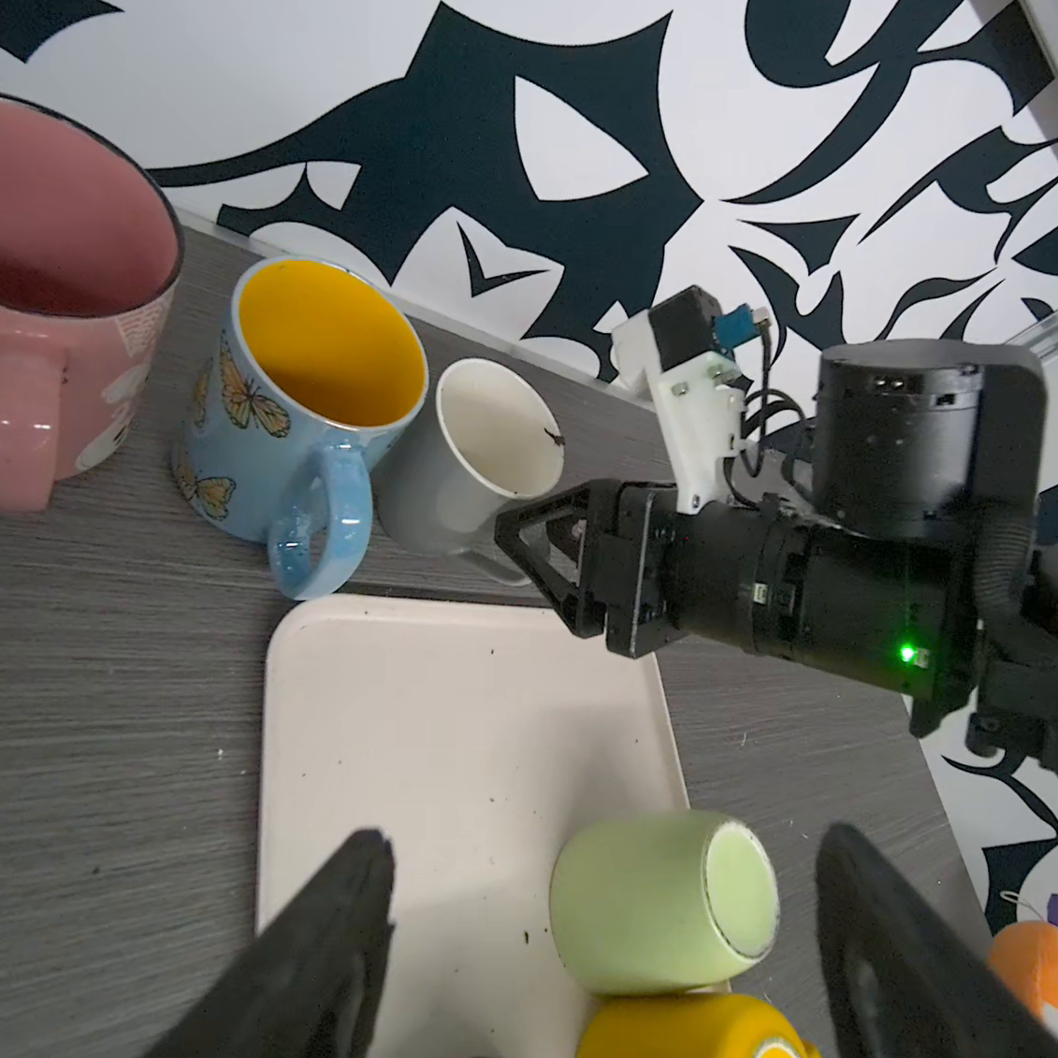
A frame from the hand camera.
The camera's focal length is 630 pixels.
Operator: A curtain is lowered over the photo from its top edge. Which of the blue butterfly mug seen at 260,456 or the green mug seen at 665,900 gets covered first?
(A) the blue butterfly mug (B) the green mug
Robot: A
Operator: Seen from the camera, is the motion right or left when the hand shifts sideways from where the blue butterfly mug seen at 260,456 is to where the pink mug seen at 10,234 is?
(A) left (B) right
Robot: A
Operator: Suppose the robot is aiming for the pink mug seen at 10,234 but is positioned above the green mug seen at 665,900 by mistake. To fix this, should it move right or left?
(A) left (B) right
Robot: A
Operator: Would the blue butterfly mug seen at 260,456 survive a crop that discards the left half of the image?
(A) no (B) yes
Robot: A
Operator: Ranked by vertical place in the image, with rank 1 nearest the top edge, which of the green mug seen at 665,900 or the pink mug seen at 10,234 has the lower-numbered rank?
(A) the green mug (B) the pink mug
Robot: B
